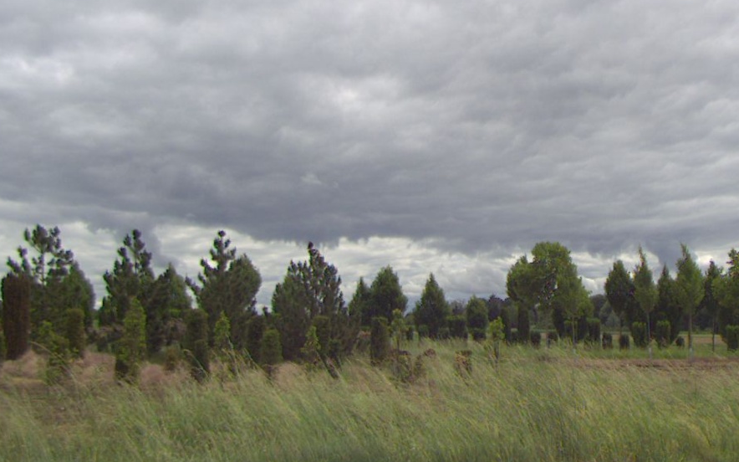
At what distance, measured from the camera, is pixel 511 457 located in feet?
25.5

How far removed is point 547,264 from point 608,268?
66.4 ft

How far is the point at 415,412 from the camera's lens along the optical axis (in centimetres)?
801

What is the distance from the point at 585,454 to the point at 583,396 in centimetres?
94

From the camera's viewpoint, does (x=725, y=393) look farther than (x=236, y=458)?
Yes

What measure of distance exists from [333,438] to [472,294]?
49.1 m

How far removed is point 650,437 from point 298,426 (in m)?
3.83

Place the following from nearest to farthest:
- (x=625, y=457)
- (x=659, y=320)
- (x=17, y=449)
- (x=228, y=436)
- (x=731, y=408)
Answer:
(x=17, y=449)
(x=228, y=436)
(x=625, y=457)
(x=731, y=408)
(x=659, y=320)

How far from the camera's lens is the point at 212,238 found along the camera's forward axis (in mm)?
28058

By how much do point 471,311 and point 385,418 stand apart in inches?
1892

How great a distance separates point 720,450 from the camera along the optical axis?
8291 mm

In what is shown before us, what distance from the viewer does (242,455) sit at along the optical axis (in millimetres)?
6974

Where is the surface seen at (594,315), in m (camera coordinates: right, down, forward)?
(13.73, 4.89, 48.70)

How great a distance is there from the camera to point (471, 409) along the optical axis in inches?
331

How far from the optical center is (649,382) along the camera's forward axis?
9805 mm

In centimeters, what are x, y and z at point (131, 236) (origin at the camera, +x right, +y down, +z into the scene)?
(-787, 23, 2879)

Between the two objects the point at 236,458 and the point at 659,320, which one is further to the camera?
the point at 659,320

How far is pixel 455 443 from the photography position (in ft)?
25.0

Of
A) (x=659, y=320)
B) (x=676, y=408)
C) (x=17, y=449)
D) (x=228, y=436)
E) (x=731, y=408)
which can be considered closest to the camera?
(x=17, y=449)

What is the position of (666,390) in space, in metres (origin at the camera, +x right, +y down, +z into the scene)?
(3.86, 1.96, 10.19)

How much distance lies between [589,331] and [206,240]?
2806cm

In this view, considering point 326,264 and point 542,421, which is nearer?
point 542,421

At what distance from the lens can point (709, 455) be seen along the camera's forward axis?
827 cm
